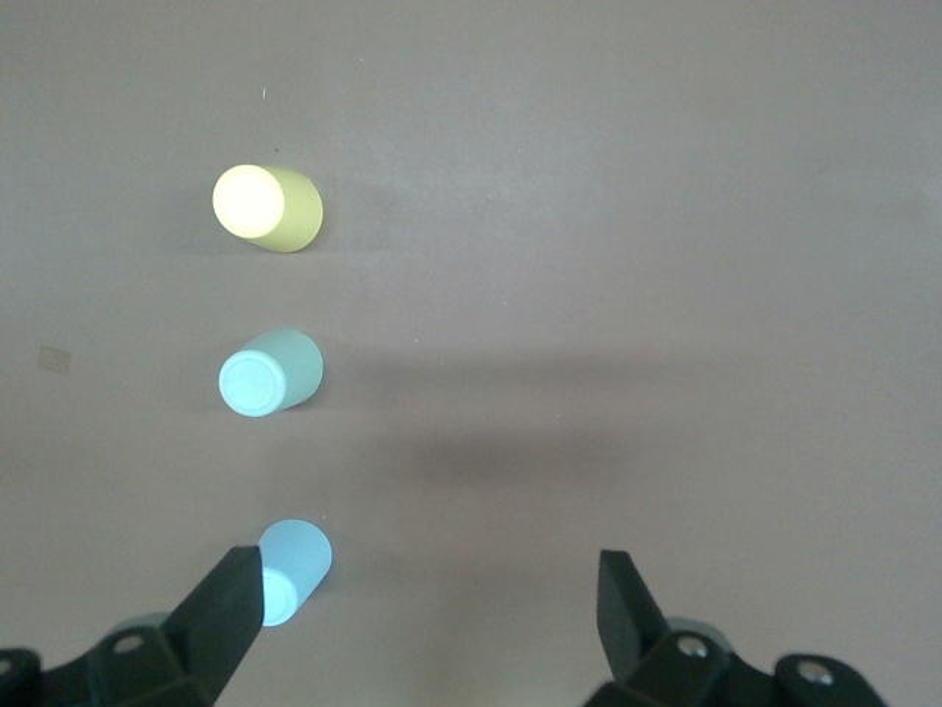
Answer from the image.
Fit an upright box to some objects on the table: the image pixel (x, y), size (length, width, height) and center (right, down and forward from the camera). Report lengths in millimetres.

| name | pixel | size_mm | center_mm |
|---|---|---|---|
| yellow cup | [271, 208] | [66, 62, 87] | [-166, -120, 485] |
| blue cup | [277, 370] | [65, 62, 85] | [-173, 12, 508] |

